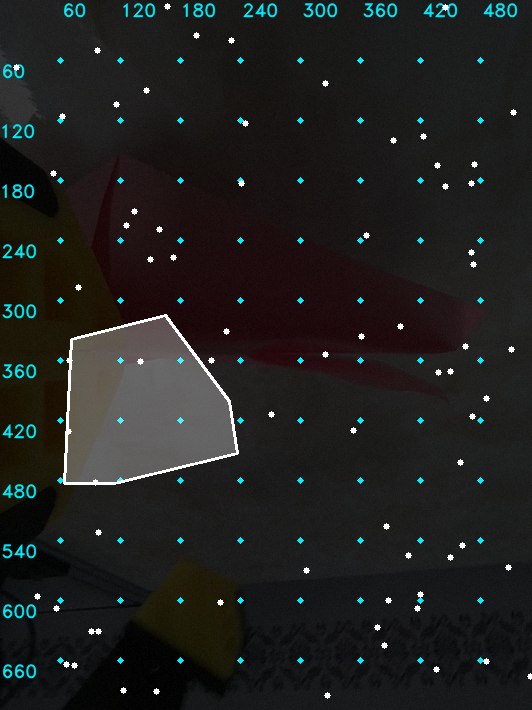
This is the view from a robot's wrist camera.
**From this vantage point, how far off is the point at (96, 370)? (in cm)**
7.6 centimetres.

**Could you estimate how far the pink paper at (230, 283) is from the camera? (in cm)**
13.7 centimetres.

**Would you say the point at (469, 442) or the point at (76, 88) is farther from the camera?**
The point at (469, 442).

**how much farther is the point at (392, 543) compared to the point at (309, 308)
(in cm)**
28.3 centimetres.

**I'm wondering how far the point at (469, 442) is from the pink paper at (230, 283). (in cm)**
20.7 centimetres.

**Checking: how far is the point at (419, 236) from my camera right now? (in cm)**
15.2 centimetres.

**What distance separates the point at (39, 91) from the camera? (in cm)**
11.6 centimetres.

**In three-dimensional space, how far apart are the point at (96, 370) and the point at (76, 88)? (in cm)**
8.6 centimetres.

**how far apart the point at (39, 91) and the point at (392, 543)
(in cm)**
44.4 centimetres.

